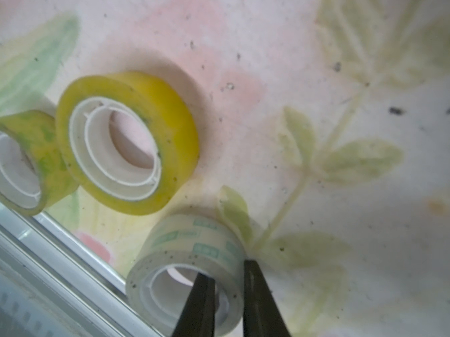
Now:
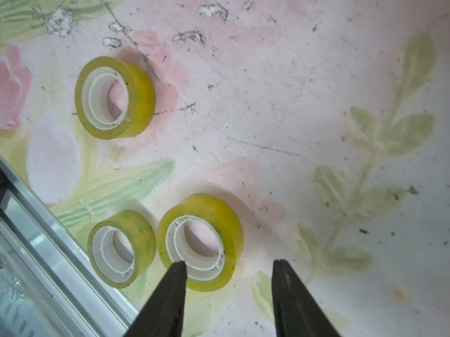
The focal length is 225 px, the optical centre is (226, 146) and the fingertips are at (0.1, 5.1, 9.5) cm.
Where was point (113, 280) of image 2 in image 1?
[22, 205]
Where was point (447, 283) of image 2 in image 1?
out of view
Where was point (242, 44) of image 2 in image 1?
out of view
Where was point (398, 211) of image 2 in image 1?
out of view
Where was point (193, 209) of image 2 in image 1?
[103, 87]
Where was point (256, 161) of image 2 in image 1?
out of view
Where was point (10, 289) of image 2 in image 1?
out of view
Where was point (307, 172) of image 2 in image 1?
[305, 6]
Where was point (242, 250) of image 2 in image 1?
[198, 157]
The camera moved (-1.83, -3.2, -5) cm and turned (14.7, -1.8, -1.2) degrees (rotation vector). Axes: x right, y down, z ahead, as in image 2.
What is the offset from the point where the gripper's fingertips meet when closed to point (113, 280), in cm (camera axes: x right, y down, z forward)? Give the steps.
Same point in image 1: (22, 205)
Lens distortion: small
Without the rotation = (22, 205) rotated by (-14.7, 1.8, 1.2) degrees = (12, 265)
Disparity in x = 12 - 113 = -101 px
Pixels from centre = 12 - 226 = -214 px
Depth = (focal length × move right - pixels from centre × move ahead) / disparity = (225 × (-1.83) - (-214) × (-5)) / (-101) = (-411.75 - 1070) / (-101) = -1481.75 / (-101) = 14.7 cm
Right of the camera ≈ -7.4 cm
Down from the camera ≈ 8.2 cm
From the fingertips = (right, down, depth) - fingertips = (-7.4, 8.2, 14.7) - (0.1, 5.1, 9.5) = (-7.5, 3.1, 5.2) cm
Between the fingers? no
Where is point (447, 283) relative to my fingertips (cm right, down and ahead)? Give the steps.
Same point in image 1: out of view, so can't triangulate
Estimated depth ≈ 10.5 cm
Right of the camera ≈ 10.4 cm
Down from the camera ≈ 6.0 cm
From the fingertips = (right, down, depth) - fingertips = (10.4, 6.0, 10.5) - (0.1, 5.1, 9.5) = (10.3, 0.9, 1.0) cm
Between the fingers? no
